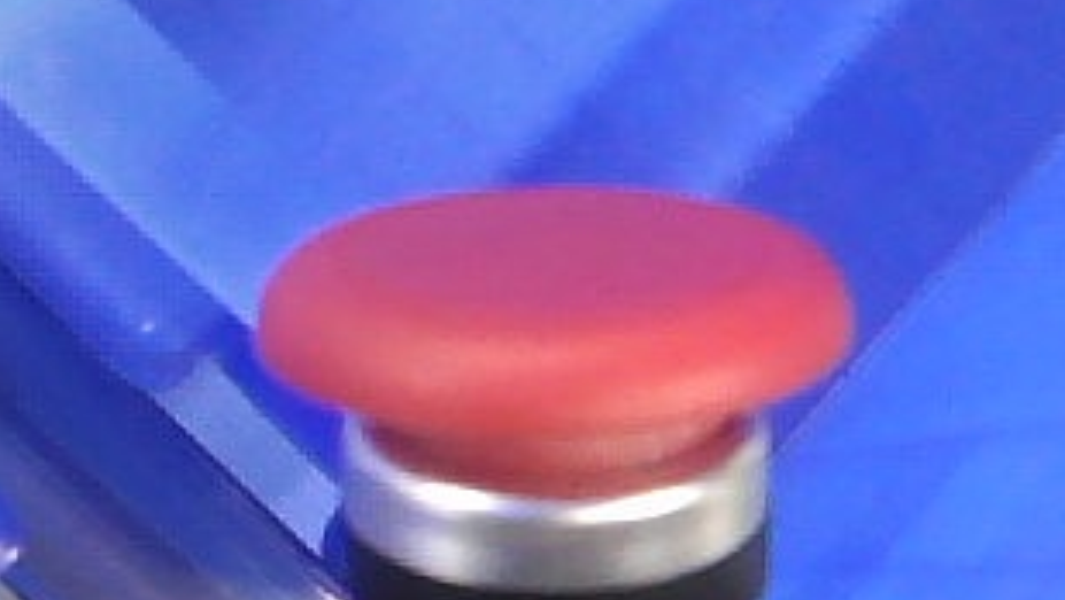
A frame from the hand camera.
(1) How much jaw opening does the red button require?
Solution: It measures about 0.035m.
(2) Find the depth of the red button.
Solution: It's about 0.092m away.
